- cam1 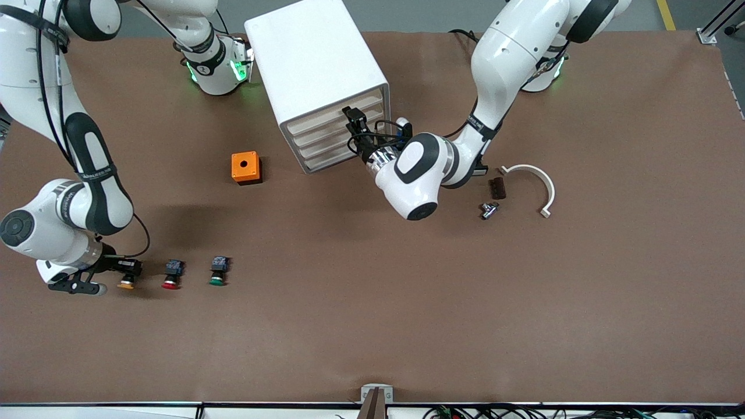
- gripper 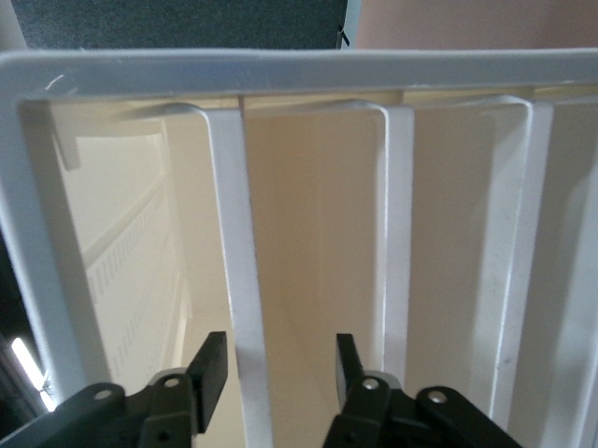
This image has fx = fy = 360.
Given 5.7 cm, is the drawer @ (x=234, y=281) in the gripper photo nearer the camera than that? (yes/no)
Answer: No.
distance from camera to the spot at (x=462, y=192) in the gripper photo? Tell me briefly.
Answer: It's 19.4 cm away.
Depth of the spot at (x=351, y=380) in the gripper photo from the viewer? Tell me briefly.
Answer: 12.2 cm, roughly.
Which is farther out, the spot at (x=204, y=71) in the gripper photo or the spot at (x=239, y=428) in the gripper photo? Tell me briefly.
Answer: My answer is the spot at (x=239, y=428) in the gripper photo.
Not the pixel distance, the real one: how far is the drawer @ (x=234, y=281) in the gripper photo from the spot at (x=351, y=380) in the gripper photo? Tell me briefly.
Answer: It's about 5.4 cm.
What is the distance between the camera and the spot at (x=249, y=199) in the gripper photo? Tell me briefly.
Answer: I'd estimate 12.8 cm.
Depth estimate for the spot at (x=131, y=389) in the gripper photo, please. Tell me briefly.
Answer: Looks like 20.4 cm.
